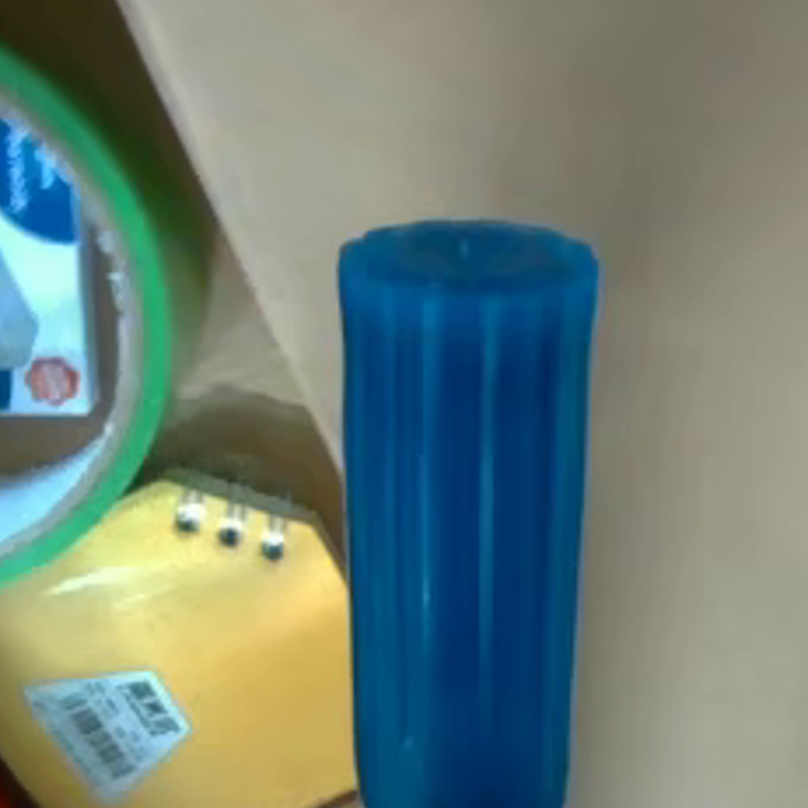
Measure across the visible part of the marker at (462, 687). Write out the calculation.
Real span ~ 1.5 cm
Endpoints: (355, 687), (571, 687)
Apparent span = 571 - 355 = 216 px
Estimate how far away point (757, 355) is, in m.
0.134
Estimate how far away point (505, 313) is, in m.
0.063
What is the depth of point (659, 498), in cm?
13.8
